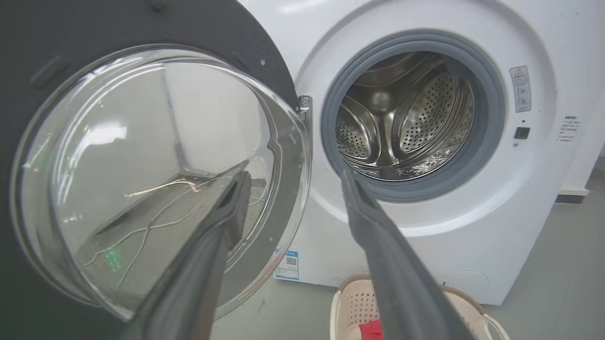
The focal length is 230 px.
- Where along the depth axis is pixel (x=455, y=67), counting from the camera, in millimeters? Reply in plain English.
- The distance from the camera to pixel (x=455, y=67) is 430 millimeters.
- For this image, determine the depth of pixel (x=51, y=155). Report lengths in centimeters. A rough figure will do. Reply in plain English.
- The distance from the camera to pixel (x=51, y=155) is 16 centimeters.
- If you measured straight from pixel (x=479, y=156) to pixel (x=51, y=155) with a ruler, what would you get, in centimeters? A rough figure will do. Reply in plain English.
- The segment joining pixel (x=479, y=156) and pixel (x=51, y=155) has a length of 61 centimeters.
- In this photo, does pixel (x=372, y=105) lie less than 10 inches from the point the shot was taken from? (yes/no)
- No.
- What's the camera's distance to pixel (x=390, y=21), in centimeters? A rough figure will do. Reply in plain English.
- The estimated depth of pixel (x=390, y=21) from the camera is 39 centimeters.
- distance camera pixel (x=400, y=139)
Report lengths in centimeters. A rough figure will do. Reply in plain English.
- In camera coordinates, pixel (x=400, y=139) has a depth of 82 centimeters.
